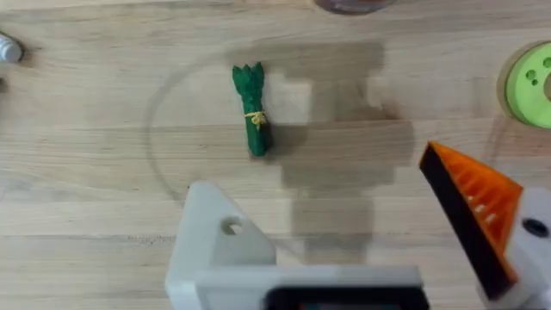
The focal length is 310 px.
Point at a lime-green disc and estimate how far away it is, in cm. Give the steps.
Pixel: (529, 102)
Endpoints: (528, 51), (528, 123)
Apparent size = 123 - 51 = 72 px
Physical size ≈ 7.6 cm
Depth = focal length * physical size / apparent size = 310 * 7.6 / 72 = 32.7 cm
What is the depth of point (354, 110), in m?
0.361
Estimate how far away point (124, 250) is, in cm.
38.5
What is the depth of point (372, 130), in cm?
36.2
